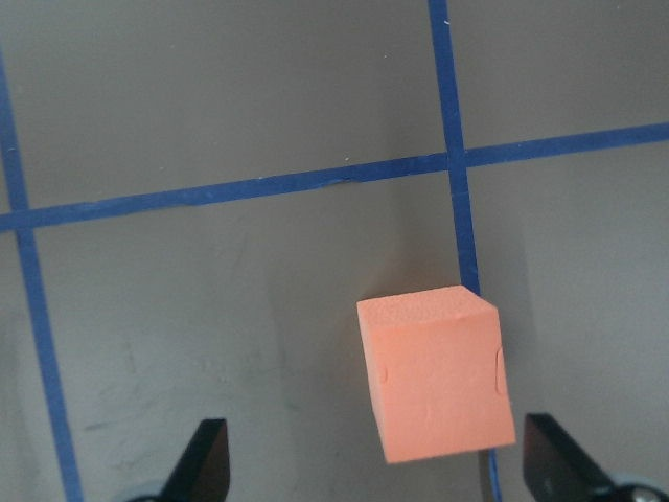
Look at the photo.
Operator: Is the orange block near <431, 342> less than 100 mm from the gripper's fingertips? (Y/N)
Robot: Y
